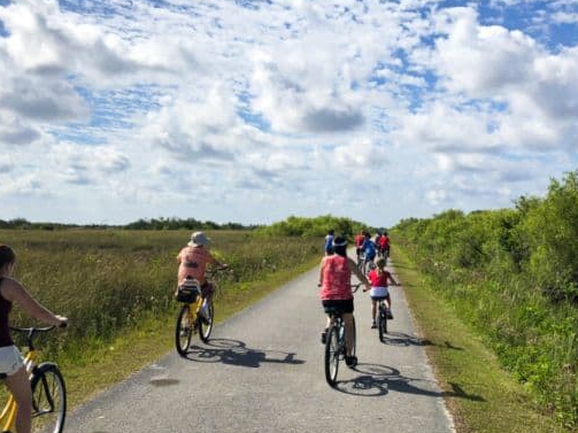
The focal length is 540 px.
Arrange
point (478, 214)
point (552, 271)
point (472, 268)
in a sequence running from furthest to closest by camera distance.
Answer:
point (478, 214), point (472, 268), point (552, 271)

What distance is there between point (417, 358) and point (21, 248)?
25.6m

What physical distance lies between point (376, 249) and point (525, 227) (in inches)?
266

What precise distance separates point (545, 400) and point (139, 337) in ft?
25.9

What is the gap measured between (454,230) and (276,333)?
26126mm

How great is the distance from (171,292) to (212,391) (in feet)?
28.1

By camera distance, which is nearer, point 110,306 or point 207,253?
point 207,253

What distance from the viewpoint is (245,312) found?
1470 cm

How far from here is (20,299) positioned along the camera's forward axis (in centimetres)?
465

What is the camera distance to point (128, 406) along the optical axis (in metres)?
6.97

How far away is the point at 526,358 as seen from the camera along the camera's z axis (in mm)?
9009

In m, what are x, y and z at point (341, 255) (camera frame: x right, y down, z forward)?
(0.85, 0.63, 8.65)

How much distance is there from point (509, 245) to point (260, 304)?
12.0 metres

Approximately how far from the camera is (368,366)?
9207 mm

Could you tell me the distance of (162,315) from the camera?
13.8m

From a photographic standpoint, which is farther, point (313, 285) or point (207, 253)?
point (313, 285)

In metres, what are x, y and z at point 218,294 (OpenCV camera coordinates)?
(-2.26, 2.56, 17.85)

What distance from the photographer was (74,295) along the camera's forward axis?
12372mm

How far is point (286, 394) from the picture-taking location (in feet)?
24.8

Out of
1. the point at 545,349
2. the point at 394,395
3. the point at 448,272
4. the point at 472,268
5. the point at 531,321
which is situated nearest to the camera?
the point at 394,395

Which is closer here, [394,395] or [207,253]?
[394,395]

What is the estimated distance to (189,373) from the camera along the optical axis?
8.58 metres

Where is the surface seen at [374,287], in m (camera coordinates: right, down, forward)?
(1.82, 1.53, 11.44)
